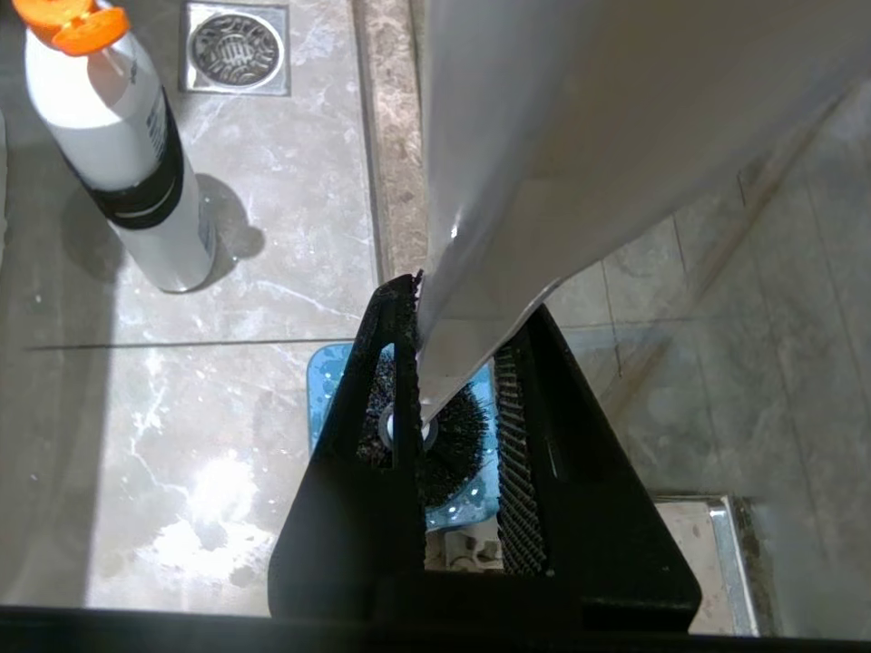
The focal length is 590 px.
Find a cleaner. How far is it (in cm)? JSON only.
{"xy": [91, 78], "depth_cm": 26.2}
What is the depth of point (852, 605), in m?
0.486
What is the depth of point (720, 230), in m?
0.559
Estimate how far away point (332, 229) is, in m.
0.511
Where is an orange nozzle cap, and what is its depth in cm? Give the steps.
Pixel: (83, 28)
Edges: (30, 28), (129, 28)
Size in the image = 129 - 30 = 99 px
Actual size: about 3.8 cm
Depth = focal length * actual size / size in the image = 590 * 3.8 / 99 = 22.6 cm
